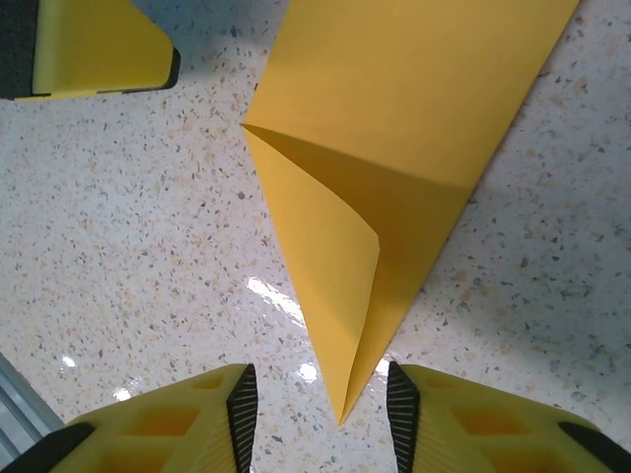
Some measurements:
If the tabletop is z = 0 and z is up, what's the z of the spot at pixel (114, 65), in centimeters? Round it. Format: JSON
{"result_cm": 7}
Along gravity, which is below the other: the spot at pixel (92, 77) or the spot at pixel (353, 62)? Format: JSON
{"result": "spot at pixel (353, 62)"}
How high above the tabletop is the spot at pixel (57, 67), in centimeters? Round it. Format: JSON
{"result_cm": 8}
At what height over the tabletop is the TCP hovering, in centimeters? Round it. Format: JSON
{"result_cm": 6}
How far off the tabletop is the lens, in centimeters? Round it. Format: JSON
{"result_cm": 14}
